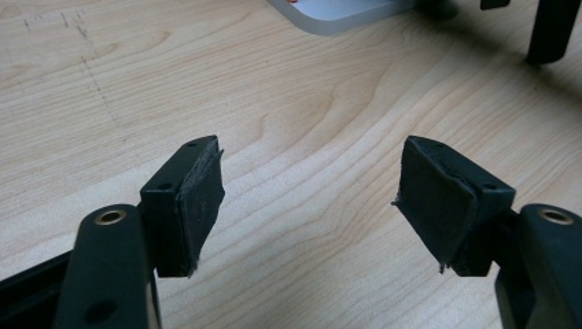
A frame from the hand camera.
From this vantage point, how far off is point (172, 287), in inches? Leave out the unit. Answer: 4.5
Depth to the white tray at (343, 14), please. In inches, please. Leave out the unit. Answer: 8.9
Of point (180, 220) and point (153, 163), which one is farther from the camera? Answer: point (153, 163)
Which one is closer to the lens, point (161, 113) or point (375, 37), in this image? Answer: point (161, 113)
